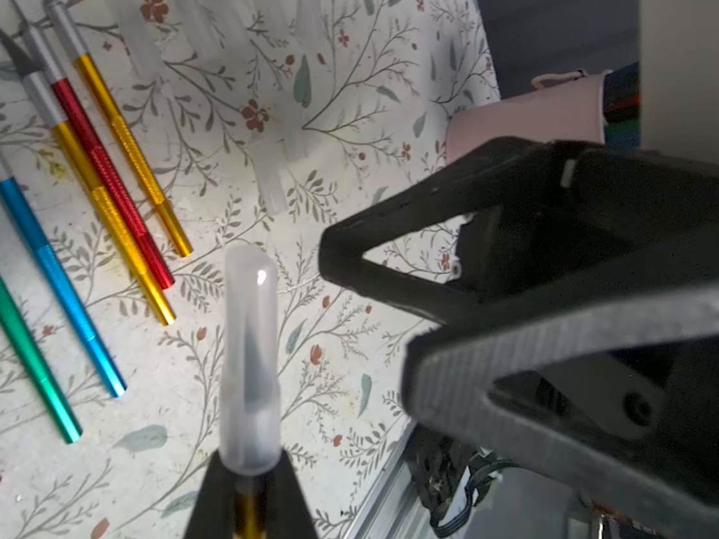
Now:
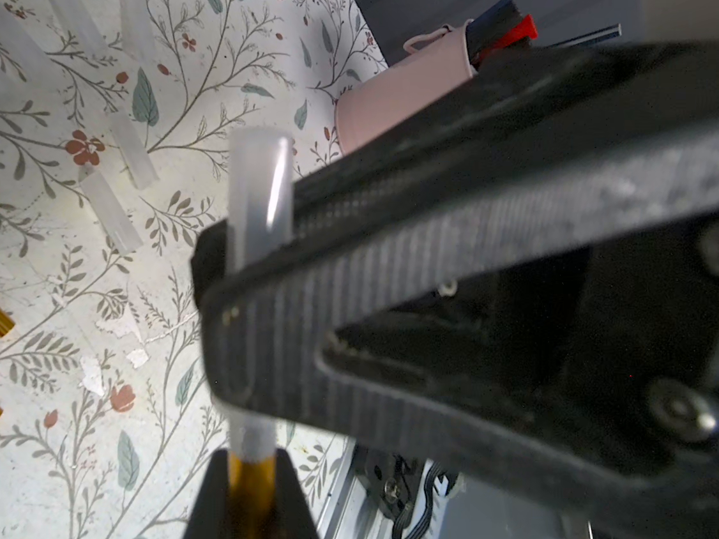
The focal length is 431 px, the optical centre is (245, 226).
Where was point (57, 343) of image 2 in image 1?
[214, 274]
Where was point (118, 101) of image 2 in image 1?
[284, 80]
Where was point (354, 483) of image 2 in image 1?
[404, 467]
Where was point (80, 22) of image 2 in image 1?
[268, 4]
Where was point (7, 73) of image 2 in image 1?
[214, 39]
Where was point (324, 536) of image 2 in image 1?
[369, 507]
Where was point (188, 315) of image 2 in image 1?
[306, 280]
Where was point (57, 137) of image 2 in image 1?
[238, 102]
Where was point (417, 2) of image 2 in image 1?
[543, 38]
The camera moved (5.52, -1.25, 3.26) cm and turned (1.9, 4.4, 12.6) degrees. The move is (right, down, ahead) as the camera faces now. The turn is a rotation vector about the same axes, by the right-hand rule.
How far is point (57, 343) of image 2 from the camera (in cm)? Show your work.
Match in image 1: (214, 274)
Lens distortion: small, but non-square pixels can throw off triangulation
Depth ≈ 18.8 cm
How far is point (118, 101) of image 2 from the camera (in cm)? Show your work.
Match in image 1: (284, 80)
Lens distortion: small, but non-square pixels can throw off triangulation
Depth ≈ 23.6 cm
